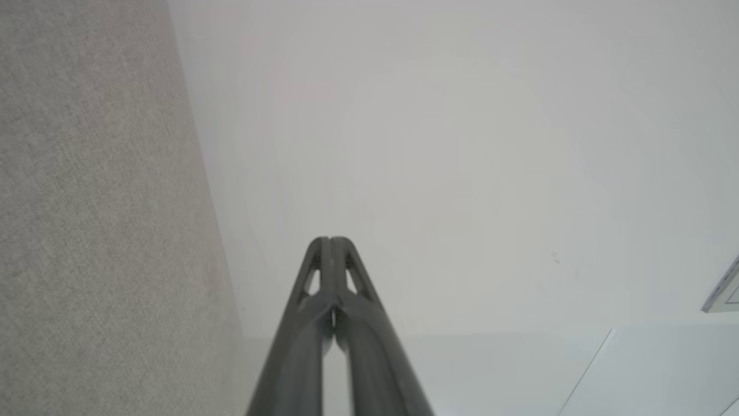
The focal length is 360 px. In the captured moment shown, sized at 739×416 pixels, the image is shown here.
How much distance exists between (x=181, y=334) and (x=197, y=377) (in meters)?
0.067

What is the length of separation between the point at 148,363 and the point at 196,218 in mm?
151

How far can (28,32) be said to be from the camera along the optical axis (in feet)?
0.497

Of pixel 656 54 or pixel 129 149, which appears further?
pixel 656 54

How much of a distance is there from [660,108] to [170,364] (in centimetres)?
66.5

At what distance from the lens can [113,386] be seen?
0.217 metres

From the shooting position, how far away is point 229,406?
47.6 centimetres

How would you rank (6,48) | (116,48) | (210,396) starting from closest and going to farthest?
(6,48)
(116,48)
(210,396)

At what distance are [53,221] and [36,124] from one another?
0.163 ft

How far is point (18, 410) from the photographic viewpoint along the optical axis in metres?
0.149

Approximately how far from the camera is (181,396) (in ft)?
1.035

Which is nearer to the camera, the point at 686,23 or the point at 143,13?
the point at 143,13

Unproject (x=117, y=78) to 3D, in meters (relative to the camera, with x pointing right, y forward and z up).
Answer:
(-0.173, 0.224, 0.089)

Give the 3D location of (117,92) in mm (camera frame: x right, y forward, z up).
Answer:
(-173, 225, 80)

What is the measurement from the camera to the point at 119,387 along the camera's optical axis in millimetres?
223

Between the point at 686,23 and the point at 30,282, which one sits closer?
the point at 30,282

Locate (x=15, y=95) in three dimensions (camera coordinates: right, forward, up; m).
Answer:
(-0.165, 0.145, 0.052)

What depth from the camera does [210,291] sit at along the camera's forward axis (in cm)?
40.7

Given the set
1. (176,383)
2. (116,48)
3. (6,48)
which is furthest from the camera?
(176,383)

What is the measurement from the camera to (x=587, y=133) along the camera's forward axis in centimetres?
52.7

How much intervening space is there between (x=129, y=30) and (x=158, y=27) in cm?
5.9

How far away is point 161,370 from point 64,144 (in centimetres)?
19.6

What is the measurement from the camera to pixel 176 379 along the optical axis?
1.001 feet
